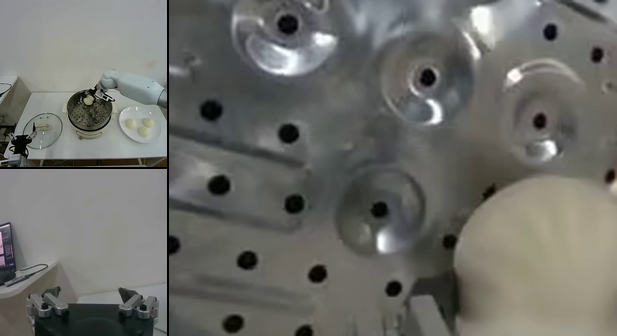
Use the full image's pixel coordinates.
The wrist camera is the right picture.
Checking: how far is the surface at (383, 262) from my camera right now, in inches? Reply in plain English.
The depth of the surface at (383, 262) is 9.4 inches.
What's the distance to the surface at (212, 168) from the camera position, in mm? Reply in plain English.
Looking through the camera, the surface at (212, 168) is about 216 millimetres away.
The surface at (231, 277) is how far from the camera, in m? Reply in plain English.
In camera coordinates, the surface at (231, 277) has a depth of 0.226 metres.
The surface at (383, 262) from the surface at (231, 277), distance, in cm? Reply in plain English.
The segment joining the surface at (383, 262) and the surface at (231, 277) has a length of 5.2 centimetres.
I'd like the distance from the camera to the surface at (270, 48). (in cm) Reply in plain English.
The camera is separated from the surface at (270, 48) by 21.1 centimetres.
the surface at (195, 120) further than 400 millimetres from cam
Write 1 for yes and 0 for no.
0
